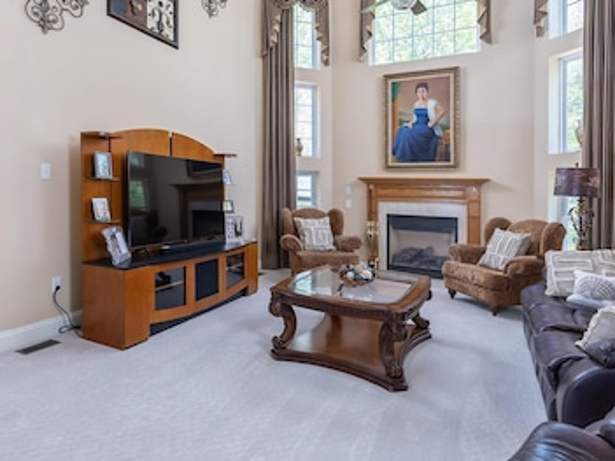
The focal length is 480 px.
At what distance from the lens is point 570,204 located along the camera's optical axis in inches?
239

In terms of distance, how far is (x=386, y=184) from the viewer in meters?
6.95

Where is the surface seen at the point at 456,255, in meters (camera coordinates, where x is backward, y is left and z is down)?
(-5.52, -1.49, 0.27)

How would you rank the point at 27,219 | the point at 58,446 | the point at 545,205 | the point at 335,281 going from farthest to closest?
1. the point at 545,205
2. the point at 335,281
3. the point at 27,219
4. the point at 58,446

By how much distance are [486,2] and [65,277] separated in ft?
19.2

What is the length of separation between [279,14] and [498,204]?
3793 mm

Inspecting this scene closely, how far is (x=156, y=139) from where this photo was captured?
4248 mm

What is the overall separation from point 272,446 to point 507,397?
145cm

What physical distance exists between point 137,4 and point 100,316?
290 centimetres

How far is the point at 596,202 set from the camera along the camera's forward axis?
528 centimetres

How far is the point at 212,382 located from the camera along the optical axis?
2.78m

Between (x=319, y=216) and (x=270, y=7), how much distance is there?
2.97 metres

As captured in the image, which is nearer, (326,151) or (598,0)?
(598,0)

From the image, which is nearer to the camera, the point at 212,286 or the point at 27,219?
the point at 27,219

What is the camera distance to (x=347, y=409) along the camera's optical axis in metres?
2.59

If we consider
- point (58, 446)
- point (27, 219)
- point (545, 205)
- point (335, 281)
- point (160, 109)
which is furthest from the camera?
point (545, 205)

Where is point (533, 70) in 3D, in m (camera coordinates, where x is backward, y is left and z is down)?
(-6.37, -2.55, -1.87)

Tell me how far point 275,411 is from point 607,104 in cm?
444

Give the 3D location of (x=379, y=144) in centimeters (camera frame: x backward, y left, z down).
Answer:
(-706, -91, -119)

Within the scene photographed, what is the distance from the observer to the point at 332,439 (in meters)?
2.25

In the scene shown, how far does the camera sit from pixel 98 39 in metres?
3.76

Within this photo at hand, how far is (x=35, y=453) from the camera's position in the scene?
1838 millimetres

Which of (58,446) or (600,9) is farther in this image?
(600,9)
